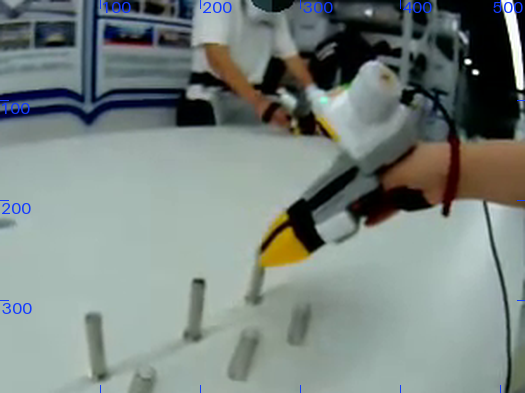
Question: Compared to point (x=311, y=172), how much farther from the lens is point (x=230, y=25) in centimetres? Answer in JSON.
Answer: {"result_cm": 51}

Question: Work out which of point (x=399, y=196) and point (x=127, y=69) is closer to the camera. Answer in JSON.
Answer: {"result": "point (x=399, y=196)"}

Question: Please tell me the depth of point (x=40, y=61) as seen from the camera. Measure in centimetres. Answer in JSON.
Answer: {"result_cm": 180}

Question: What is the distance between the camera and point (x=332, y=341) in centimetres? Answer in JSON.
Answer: {"result_cm": 32}

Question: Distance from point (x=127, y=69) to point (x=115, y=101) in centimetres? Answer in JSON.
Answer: {"result_cm": 23}

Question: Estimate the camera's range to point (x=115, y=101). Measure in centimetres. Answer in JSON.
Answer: {"result_cm": 228}

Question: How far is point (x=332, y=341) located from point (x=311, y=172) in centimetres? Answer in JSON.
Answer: {"result_cm": 65}

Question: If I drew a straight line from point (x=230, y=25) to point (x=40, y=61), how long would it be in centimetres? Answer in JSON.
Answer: {"result_cm": 121}

